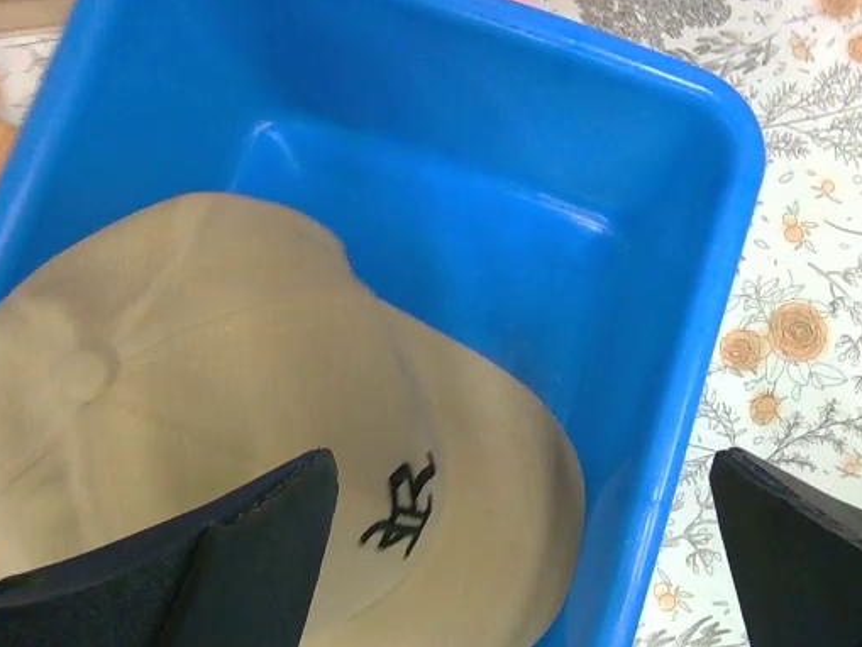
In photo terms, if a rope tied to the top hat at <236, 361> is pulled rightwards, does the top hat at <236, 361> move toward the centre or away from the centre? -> toward the centre
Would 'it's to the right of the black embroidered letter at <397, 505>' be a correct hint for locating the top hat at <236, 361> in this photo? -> no
